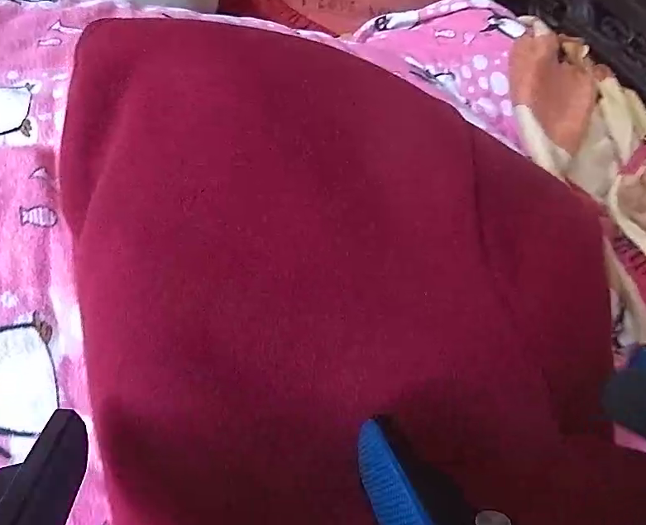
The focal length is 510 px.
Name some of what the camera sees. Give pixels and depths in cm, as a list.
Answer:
- dark red fleece garment [311, 271]: 13.6 cm

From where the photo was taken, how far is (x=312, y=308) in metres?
0.132

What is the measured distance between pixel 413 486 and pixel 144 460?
6.5 centimetres

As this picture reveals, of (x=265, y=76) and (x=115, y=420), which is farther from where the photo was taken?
(x=265, y=76)

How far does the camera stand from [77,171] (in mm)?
143

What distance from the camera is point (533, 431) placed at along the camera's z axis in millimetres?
134

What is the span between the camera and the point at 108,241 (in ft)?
0.431

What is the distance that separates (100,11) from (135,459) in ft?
0.880

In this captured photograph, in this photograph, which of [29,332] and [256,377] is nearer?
[256,377]

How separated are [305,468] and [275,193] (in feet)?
0.239

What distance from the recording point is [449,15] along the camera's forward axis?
0.464 metres

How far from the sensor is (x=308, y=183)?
14.4 centimetres

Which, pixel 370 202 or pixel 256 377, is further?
pixel 370 202

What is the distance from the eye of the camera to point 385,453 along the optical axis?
100mm

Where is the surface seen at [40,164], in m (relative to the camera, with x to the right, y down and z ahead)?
(-0.107, -0.040, 0.172)

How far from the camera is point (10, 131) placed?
0.179 meters

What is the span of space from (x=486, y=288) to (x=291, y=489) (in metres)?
0.083

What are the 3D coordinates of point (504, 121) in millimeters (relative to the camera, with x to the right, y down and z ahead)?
(155, -117, 398)
